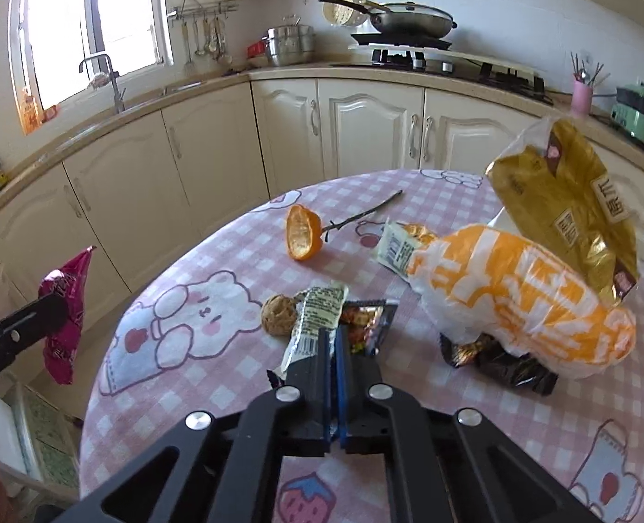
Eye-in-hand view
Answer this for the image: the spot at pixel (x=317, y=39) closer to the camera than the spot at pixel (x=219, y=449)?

No.

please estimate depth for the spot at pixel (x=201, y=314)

About 18.3 cm.

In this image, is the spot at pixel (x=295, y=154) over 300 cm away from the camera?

No.

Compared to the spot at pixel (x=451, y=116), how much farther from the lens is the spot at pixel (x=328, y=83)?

The spot at pixel (x=328, y=83) sits 19.1 cm further back.

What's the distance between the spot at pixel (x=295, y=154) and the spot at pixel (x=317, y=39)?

Around 79.9 cm, point to point.

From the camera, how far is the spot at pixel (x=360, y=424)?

Around 6.9 cm.

